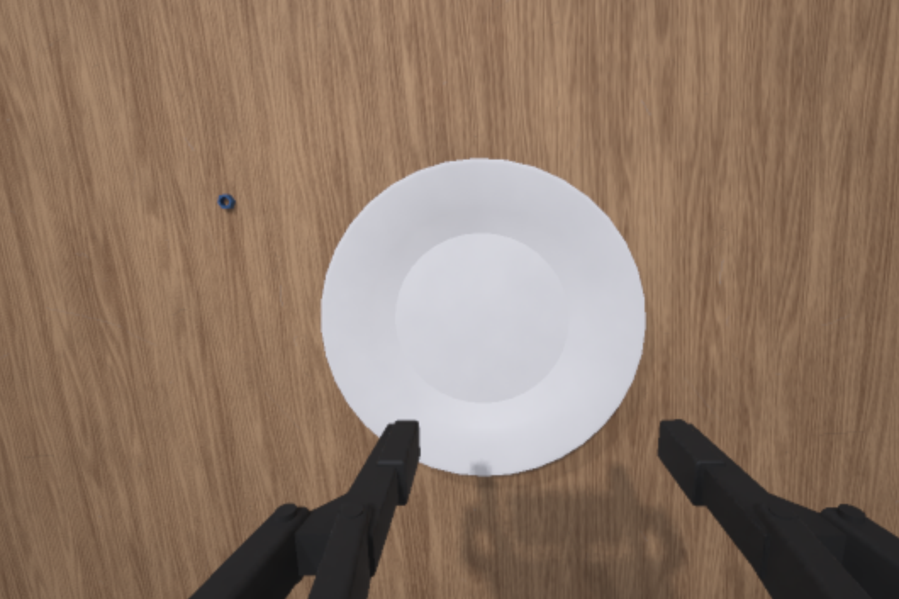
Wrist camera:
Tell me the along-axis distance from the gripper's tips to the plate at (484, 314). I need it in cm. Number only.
16.8
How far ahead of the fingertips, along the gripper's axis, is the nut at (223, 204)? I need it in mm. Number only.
178
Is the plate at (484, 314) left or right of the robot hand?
left
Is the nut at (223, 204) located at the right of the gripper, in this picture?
No
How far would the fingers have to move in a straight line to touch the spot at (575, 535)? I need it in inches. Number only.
9.8
